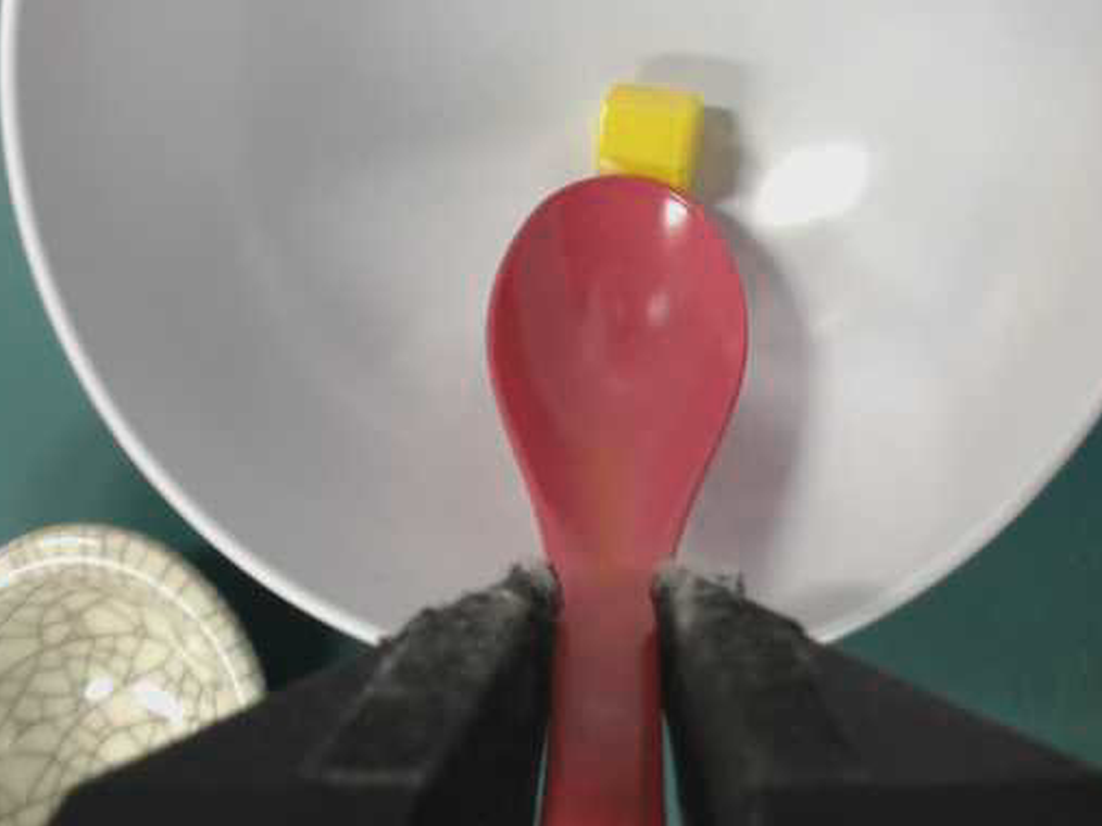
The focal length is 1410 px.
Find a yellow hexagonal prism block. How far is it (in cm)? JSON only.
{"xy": [650, 138], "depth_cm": 20.8}
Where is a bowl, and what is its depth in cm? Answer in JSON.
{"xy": [220, 322], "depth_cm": 20.1}
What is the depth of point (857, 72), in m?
0.211
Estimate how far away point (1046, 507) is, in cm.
24.0
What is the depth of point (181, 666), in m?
0.257
